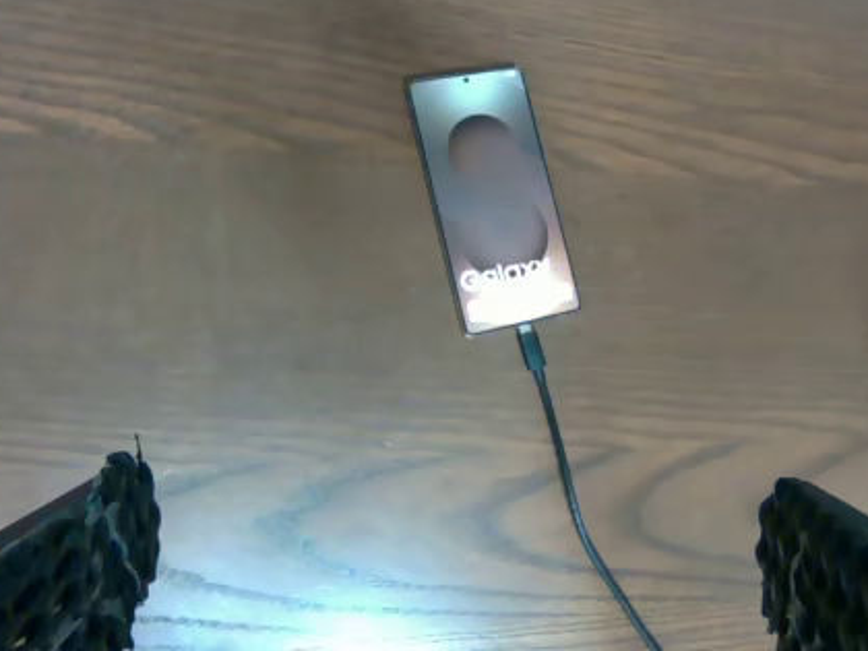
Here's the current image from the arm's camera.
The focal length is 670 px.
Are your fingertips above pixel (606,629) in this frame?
yes

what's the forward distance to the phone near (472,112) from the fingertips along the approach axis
355 mm

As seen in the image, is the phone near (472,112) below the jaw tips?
no

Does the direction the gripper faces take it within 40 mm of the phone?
yes

